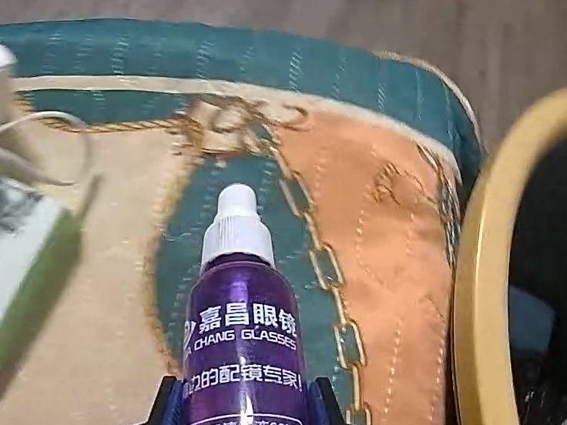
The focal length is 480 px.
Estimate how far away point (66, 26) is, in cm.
19.8
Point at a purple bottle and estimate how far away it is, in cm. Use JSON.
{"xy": [249, 415], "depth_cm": 9.5}
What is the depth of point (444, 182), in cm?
17.8
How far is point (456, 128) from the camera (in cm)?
19.8
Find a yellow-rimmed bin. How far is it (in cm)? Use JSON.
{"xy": [475, 269], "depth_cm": 13.9}
